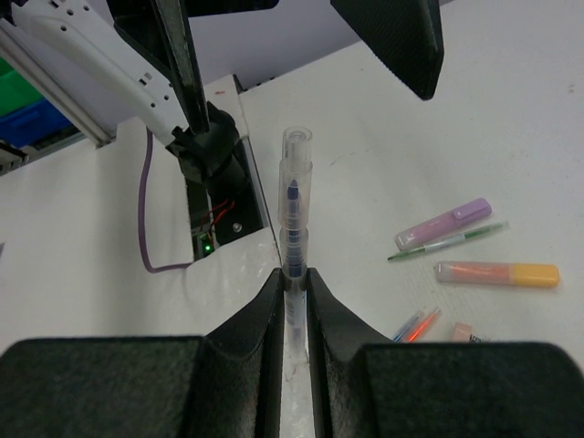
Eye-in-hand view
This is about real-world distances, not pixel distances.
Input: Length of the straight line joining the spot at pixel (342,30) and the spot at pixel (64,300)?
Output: 692 mm
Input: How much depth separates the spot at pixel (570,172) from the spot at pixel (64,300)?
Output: 125 mm
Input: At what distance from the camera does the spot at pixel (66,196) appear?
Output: 690 mm
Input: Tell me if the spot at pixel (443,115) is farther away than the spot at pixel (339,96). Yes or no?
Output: no
